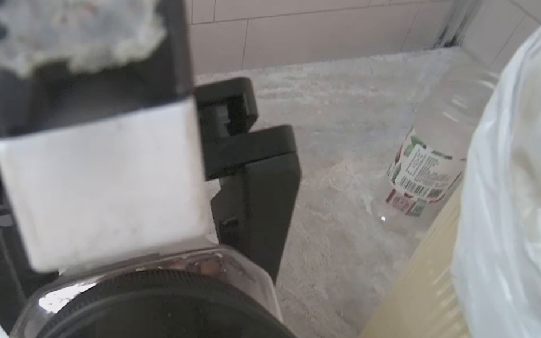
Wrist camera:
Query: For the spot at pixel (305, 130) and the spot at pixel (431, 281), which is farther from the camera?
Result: the spot at pixel (305, 130)
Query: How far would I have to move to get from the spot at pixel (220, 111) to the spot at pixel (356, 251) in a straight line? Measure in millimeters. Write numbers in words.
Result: three hundred seventy-eight millimetres
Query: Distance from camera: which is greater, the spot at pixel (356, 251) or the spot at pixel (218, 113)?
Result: the spot at pixel (356, 251)
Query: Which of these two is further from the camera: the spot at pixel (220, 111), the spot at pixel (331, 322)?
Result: the spot at pixel (331, 322)
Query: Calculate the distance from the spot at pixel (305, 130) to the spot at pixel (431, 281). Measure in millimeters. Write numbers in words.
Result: four hundred eleven millimetres
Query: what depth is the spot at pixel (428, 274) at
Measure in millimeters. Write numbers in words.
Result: two hundred thirty-nine millimetres
